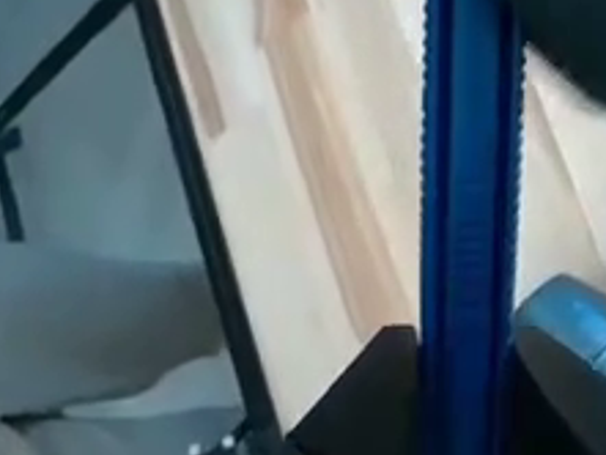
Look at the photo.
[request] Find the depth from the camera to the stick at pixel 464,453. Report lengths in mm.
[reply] 87
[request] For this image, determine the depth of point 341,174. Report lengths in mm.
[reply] 390
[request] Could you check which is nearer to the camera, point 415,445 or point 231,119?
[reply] point 415,445
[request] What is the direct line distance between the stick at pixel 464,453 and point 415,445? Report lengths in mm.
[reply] 10
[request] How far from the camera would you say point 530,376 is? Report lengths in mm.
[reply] 87
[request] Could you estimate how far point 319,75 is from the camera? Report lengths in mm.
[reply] 397
